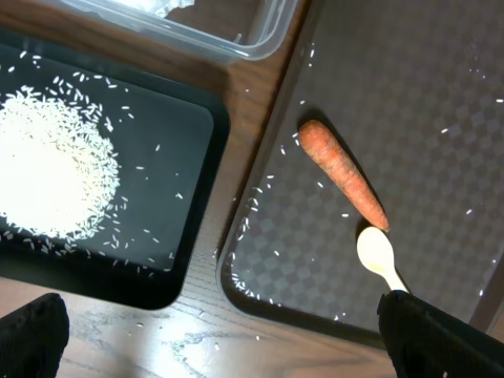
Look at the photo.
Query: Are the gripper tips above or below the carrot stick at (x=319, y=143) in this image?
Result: In the image, the gripper tips are below the carrot stick at (x=319, y=143).
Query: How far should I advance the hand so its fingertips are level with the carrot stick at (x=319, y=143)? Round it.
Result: That'd be 21 cm.
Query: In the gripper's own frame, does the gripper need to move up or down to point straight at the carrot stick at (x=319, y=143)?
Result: Move the gripper down.
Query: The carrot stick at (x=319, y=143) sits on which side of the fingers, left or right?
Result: Right, I think.
